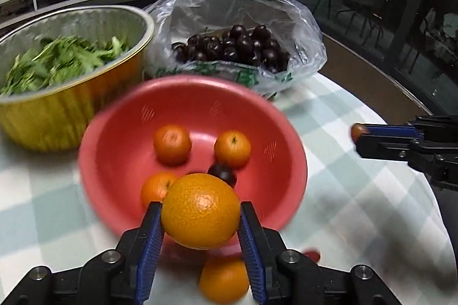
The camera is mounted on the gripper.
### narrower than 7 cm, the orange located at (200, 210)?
yes

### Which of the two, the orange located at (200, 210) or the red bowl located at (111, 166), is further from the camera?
the red bowl

